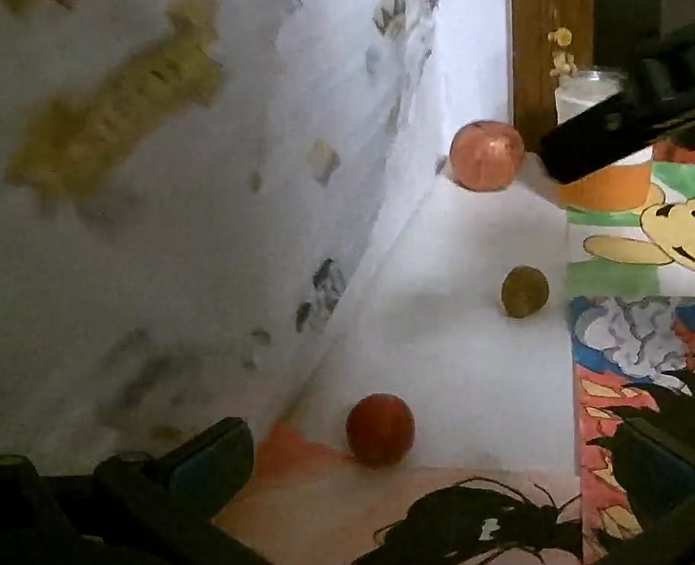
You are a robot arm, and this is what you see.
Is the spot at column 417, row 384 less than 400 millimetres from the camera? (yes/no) yes
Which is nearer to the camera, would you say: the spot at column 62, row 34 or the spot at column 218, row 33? the spot at column 62, row 34
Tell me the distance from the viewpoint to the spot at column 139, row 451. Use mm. around 126 millimetres
